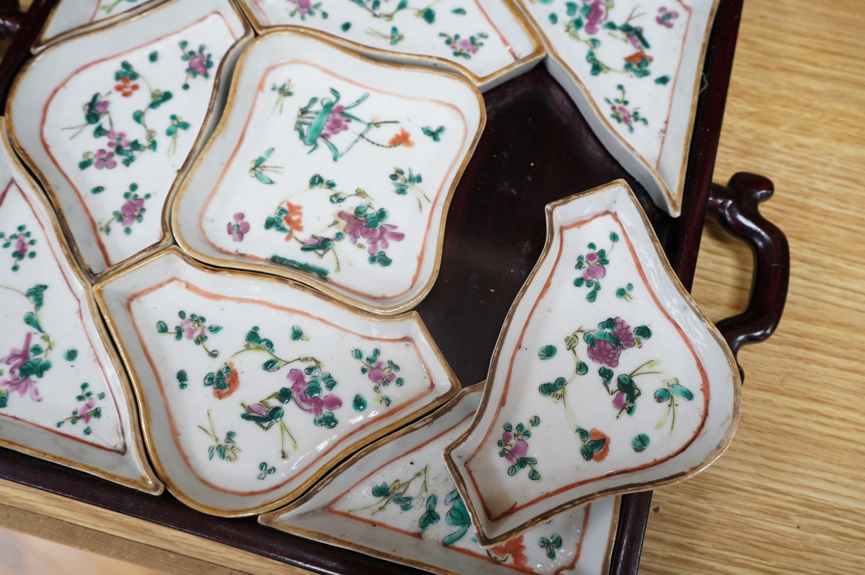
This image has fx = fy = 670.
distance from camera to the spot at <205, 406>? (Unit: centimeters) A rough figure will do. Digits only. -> 27
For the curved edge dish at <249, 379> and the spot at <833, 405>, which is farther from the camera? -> spot at <833, 405>
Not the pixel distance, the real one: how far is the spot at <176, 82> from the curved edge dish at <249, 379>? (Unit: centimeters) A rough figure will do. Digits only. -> 15
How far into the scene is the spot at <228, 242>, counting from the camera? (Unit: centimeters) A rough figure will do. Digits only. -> 29
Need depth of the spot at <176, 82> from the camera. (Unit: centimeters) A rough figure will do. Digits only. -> 32
